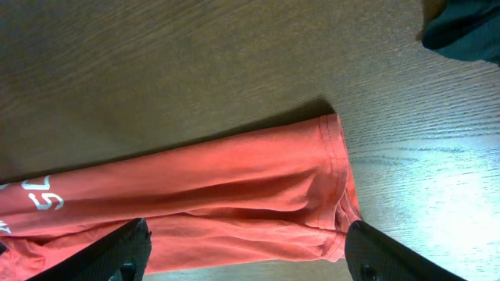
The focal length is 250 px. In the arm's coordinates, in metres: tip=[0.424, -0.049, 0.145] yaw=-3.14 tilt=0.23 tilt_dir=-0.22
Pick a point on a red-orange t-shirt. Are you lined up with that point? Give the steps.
Red-orange t-shirt: at (242, 197)
Going straight down, the gripper lands at: (285, 118)
Error right in the image ~ -0.036 m
Error up in the image ~ -0.082 m
Image right, in the arm's axes = (cos(yaw), sin(yaw)) = (cos(-3.14), sin(-3.14)) = (-1.000, -0.002)
Image up, in the arm's axes = (-sin(yaw), cos(yaw)) = (0.002, -1.000)
Move = error right * image right + error up * image up = -0.036 * (-1.000, -0.002) + (-0.082) * (0.002, -1.000) = (0.036, 0.082) m
Goal = tip + move = (0.424, -0.049) + (0.036, 0.082) = (0.460, 0.033) m
Distance to move = sqrt(0.036**2 + 0.082**2) = 0.090 m
Lined up (within 0.02 m)? 0.090 >= 0.02, so no
